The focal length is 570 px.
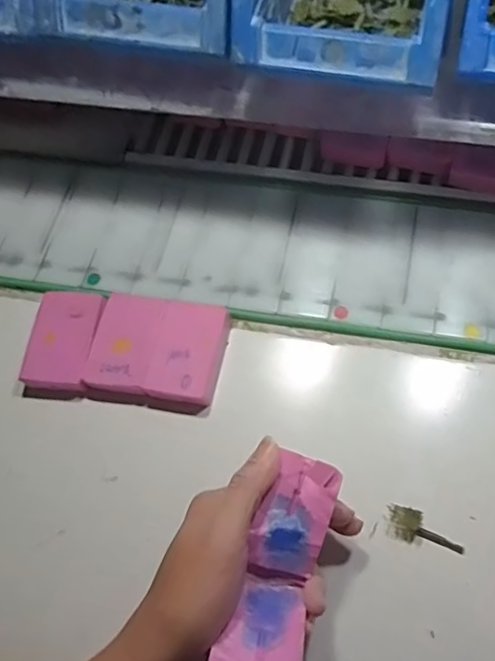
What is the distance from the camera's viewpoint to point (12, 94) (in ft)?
1.37

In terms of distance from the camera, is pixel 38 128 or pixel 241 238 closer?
pixel 241 238

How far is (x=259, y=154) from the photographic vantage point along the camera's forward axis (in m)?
0.50

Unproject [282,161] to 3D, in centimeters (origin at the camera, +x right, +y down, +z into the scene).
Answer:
(3.2, -14.5, 49.0)

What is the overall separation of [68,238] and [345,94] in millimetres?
245

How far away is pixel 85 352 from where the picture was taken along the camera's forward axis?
0.42 metres

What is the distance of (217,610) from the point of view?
0.930 ft

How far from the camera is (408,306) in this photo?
40.5 cm

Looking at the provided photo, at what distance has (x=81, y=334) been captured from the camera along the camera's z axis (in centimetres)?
42.6

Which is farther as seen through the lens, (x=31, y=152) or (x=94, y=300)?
(x=31, y=152)

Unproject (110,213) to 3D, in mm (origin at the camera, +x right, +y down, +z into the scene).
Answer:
(-106, -95, 484)

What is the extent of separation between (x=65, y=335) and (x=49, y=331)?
13mm

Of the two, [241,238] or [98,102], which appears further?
[241,238]

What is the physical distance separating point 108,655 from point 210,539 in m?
0.08

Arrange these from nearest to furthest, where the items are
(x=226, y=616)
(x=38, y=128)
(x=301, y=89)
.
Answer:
(x=226, y=616) < (x=301, y=89) < (x=38, y=128)

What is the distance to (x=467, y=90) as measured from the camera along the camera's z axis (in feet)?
1.13

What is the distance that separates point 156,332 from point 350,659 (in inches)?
9.71

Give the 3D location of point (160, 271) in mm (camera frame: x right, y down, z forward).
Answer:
(-63, -46, 455)

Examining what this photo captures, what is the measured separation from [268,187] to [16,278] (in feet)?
0.68

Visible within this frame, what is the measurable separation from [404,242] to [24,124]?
35.4cm

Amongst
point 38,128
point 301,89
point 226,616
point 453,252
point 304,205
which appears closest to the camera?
point 226,616

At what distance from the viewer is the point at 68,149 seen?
528 mm

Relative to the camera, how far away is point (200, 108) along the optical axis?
386 mm
